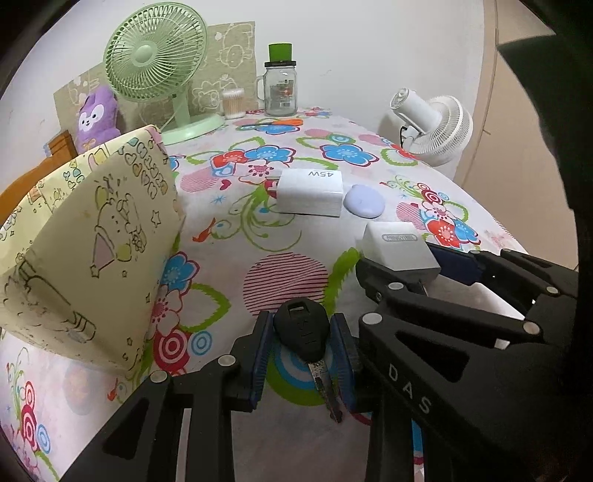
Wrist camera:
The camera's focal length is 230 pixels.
which is deeper the key or the white charger at <303, 191>
white charger
Estimate the white charger at <303, 191>'s real width, not how big it looks in the image. Report lengths in centimetres. Number only.
5.5
Estimate, in the real 3D scene, the distance from the key at <301, 323> to the white charger at <303, 191>. Report lengths in centimetres. Number only.
10.8
